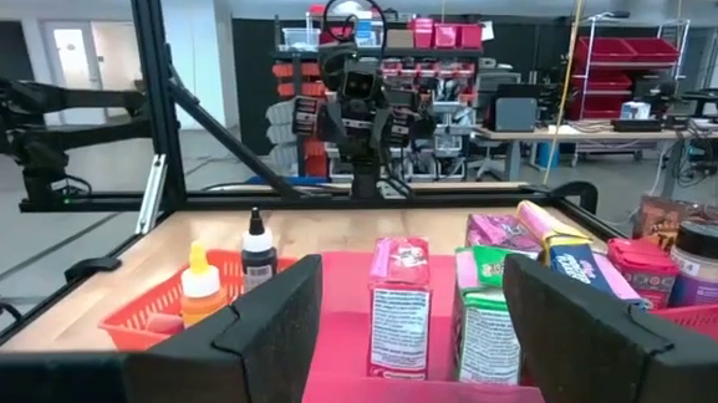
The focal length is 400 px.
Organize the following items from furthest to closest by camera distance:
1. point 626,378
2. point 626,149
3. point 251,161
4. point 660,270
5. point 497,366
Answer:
point 626,149
point 251,161
point 660,270
point 497,366
point 626,378

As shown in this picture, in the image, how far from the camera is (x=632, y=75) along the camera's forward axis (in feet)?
14.390

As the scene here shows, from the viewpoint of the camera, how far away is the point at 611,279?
0.246 metres

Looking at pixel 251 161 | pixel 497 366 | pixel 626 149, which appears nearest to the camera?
pixel 497 366

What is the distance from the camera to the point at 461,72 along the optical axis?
2.291m

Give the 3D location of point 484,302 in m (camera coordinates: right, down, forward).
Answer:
(0.071, 0.058, 0.226)

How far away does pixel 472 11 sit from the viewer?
4.832m

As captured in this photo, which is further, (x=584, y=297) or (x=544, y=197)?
(x=544, y=197)

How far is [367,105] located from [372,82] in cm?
3.3

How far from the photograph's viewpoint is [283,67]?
10.252 ft

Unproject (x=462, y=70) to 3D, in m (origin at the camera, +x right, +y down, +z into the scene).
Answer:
(0.597, -0.758, 2.292)

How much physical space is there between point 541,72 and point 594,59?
1.867ft

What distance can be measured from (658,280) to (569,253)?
14.2cm

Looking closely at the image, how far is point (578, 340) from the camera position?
2.83 inches

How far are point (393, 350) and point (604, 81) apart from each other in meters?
5.168

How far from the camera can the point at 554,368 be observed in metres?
0.080

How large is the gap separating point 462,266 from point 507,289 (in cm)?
17.1

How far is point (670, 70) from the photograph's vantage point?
14.332 ft

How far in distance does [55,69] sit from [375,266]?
558.6 cm

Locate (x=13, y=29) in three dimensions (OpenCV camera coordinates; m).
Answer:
(-3.696, -1.844, 4.395)

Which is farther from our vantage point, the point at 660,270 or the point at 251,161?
the point at 251,161

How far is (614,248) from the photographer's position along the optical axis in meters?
0.381

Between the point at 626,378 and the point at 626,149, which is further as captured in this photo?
the point at 626,149
